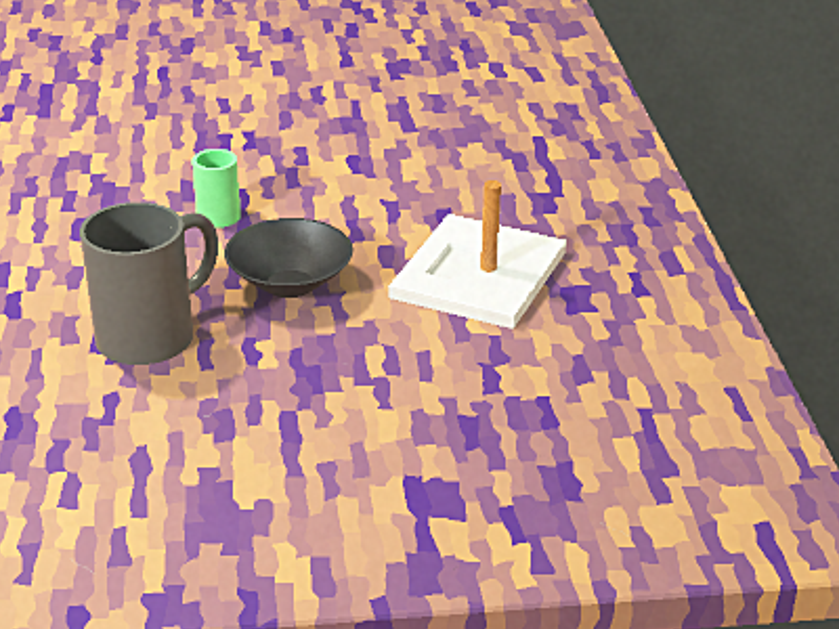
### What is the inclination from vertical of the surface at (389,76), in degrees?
90°

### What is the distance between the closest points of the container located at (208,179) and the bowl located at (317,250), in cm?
5 cm

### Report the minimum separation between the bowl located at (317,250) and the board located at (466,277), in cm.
3 cm

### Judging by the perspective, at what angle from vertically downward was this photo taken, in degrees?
56°

